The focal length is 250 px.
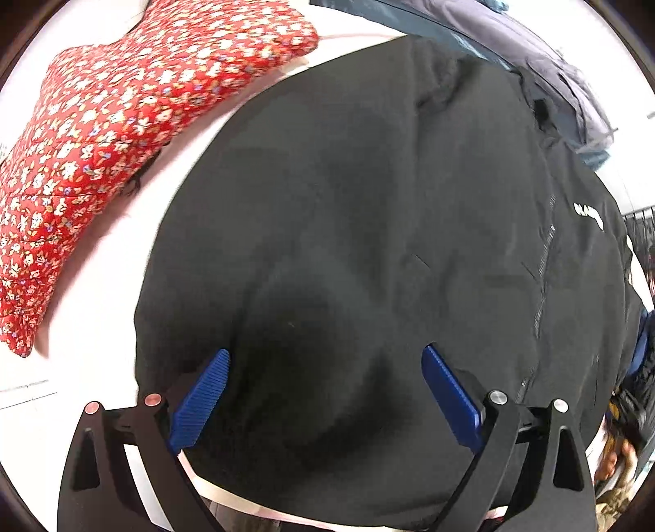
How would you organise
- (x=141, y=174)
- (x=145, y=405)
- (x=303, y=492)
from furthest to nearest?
(x=141, y=174), (x=303, y=492), (x=145, y=405)

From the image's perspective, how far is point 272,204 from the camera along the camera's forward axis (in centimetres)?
14.8

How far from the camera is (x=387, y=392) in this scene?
15.0 cm

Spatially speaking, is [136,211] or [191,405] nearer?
[191,405]

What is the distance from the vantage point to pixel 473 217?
0.588 ft

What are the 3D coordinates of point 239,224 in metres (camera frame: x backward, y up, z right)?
(-0.143, 0.031, -0.054)

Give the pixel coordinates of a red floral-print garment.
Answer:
(123, 123)

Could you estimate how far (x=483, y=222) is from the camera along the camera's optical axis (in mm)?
179

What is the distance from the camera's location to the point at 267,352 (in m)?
0.142

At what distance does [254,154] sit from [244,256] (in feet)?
0.228

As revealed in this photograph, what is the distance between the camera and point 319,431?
5.38 inches

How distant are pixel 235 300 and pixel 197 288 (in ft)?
0.081

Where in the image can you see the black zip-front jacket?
(369, 229)

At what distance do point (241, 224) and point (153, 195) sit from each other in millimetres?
105

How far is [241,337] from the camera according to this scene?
0.141 meters

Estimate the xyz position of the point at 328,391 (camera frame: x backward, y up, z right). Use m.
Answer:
(-0.143, -0.070, 0.000)

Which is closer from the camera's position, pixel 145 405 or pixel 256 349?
pixel 145 405

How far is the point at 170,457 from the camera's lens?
4.3cm

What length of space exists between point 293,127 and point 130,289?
17.7 cm
